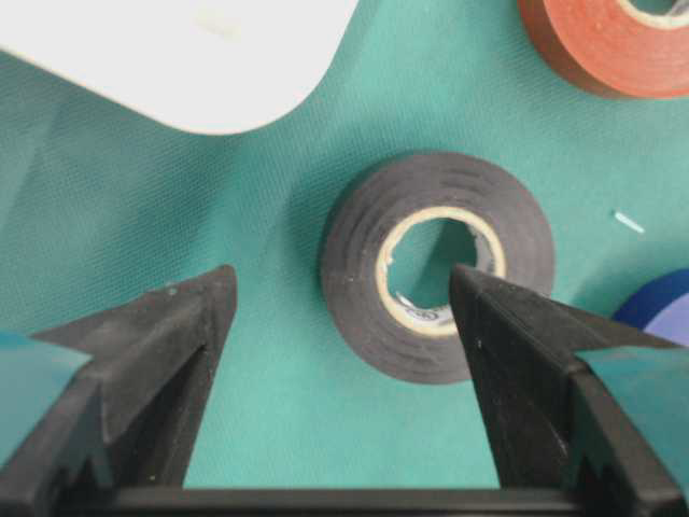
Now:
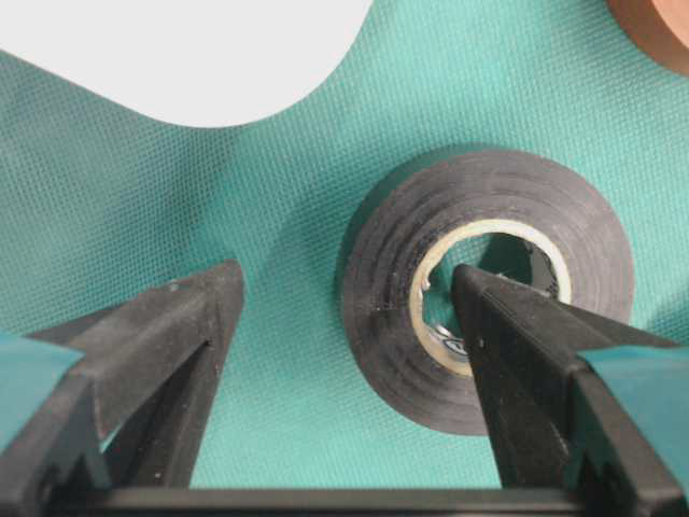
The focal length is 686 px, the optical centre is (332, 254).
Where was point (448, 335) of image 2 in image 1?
[410, 306]
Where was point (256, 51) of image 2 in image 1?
[254, 76]
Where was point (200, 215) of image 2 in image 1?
[207, 210]
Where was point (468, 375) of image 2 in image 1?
[425, 335]
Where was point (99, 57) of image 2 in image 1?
[134, 81]
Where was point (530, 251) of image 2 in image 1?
[473, 234]
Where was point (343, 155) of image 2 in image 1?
[323, 159]
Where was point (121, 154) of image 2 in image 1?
[142, 160]
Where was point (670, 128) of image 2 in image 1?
[584, 136]
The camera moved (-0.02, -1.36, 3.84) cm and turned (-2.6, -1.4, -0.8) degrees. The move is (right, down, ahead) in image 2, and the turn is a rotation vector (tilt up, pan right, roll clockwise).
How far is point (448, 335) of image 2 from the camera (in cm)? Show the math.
Same point in image 1: (410, 306)
Lens distortion: small
Corrected for the turn = (410, 306) rotated by (2.6, 1.4, 0.8) degrees = (426, 276)
Disparity in y = 276 - 335 = -59 px
Pixels from centre = 276 - 254 = 22 px
Depth = (focal length · move down - pixels from centre · move ahead) / disparity = (686 · (-1.36) - 22 · 3.84) / (-59) = (-932.96 - 84.48) / (-59) = -1017.44 / (-59) = 17.2 cm
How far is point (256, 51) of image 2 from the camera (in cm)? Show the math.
Same point in image 1: (254, 76)
Lens distortion: small
Corrected for the turn = (254, 76) rotated by (2.6, 1.4, 0.8) degrees = (273, 42)
Disparity in x = 273 - 256 = 17 px
Pixels from centre = 273 - 332 = -59 px
Depth = (focal length · move right - pixels from centre · move ahead) / disparity = (686 · (-0.02) - (-59) · 3.84) / 17 = (-13.72 - (-226.56)) / 17 = 212.84 / 17 = 12.5 cm
